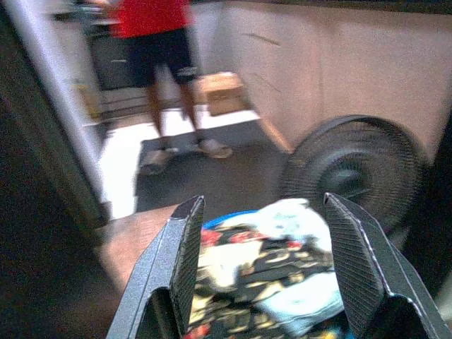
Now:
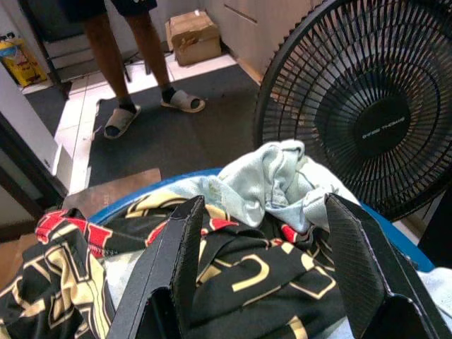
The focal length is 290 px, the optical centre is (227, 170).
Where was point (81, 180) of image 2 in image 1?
[128, 206]
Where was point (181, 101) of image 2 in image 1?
[213, 148]
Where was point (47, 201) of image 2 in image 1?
[101, 221]
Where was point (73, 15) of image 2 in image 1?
[141, 81]
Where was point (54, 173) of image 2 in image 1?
[111, 199]
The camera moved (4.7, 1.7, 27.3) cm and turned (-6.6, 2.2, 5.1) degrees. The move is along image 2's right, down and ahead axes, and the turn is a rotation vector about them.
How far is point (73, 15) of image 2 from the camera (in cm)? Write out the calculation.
In image 1: (141, 81)
Lens distortion: small
Without the rotation = (141, 81) rotated by (6.6, -2.2, -5.1) degrees = (115, 51)
Parallax in x = 115 - 73 = 42 px
Pixels from centre = 115 - 227 = -112 px
Depth = (focal length * move right - pixels from centre * move ahead) / parallax = (290 * 4.7 - (-112) * 27.3) / 42 = (1363 - (-3057.6)) / 42 = 4420.6 / 42 = 105.3 cm
